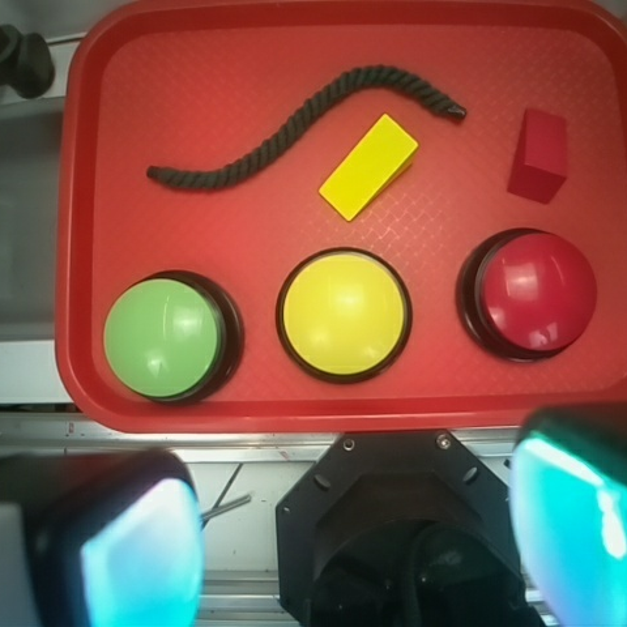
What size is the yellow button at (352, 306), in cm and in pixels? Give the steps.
Physical size ≈ 7.7 cm
Edges: (298, 361), (390, 269)
Size in the image = √((390 - 298)² + (361 - 269)²) = 130 px
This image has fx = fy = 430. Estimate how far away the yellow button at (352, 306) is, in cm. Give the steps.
Depth = focal length · physical size / size in the image = 430 · 7.7 / 130 = 25.5 cm
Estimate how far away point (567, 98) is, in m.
0.30
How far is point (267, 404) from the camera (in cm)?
28.1
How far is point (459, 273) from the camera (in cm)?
28.6
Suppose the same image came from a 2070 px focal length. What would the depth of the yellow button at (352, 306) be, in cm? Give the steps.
Depth = focal length · physical size / size in the image = 2070 · 7.7 / 130 = 122.6 cm
